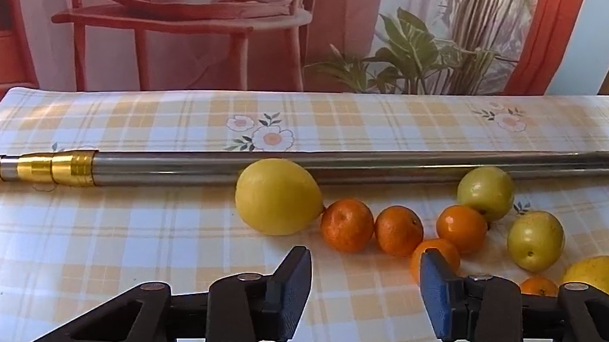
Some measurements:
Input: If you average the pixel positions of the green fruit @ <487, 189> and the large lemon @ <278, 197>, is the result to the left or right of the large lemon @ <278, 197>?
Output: right
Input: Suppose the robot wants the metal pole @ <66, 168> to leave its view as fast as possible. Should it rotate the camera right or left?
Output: right
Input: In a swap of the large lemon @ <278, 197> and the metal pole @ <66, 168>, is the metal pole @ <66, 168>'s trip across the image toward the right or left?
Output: right
